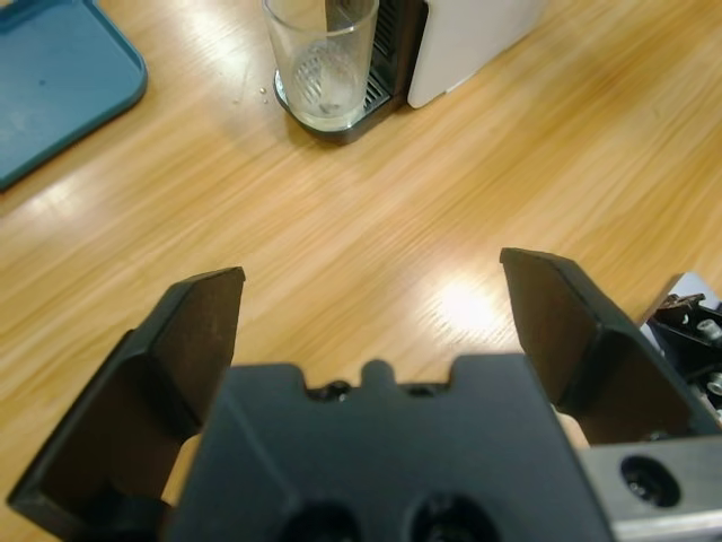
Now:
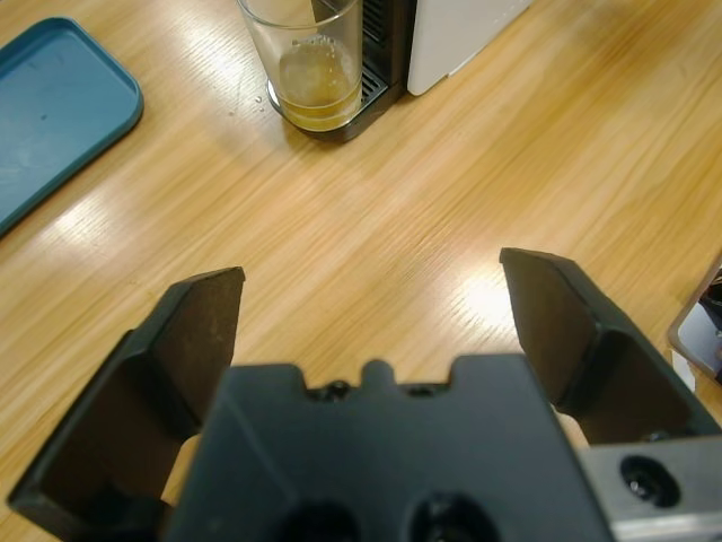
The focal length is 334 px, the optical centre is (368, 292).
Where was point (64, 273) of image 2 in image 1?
[54, 243]
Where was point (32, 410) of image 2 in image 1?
[11, 376]
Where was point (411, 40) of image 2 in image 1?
[416, 57]
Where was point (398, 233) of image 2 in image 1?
[388, 235]
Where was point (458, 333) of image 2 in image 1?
[435, 333]
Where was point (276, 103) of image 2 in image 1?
[282, 98]
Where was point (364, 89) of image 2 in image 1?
[368, 97]
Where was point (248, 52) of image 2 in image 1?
[257, 43]
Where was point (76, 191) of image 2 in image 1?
[71, 161]
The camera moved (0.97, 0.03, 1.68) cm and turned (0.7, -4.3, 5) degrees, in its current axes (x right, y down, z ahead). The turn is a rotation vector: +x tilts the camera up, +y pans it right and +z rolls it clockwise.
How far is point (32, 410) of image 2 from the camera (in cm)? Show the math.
Same point in image 1: (11, 376)
Lens distortion: too large to triangulate
Depth by eye: about 23.6 cm
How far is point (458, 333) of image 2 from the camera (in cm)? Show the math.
Same point in image 1: (435, 333)
Lens distortion: small
Corrected for the turn = (435, 333) rotated by (-0.7, 4.3, -5) degrees = (465, 331)
Shift in x = 465 - 458 = 7 px, too small to triangulate
Depth by eye: about 25.1 cm
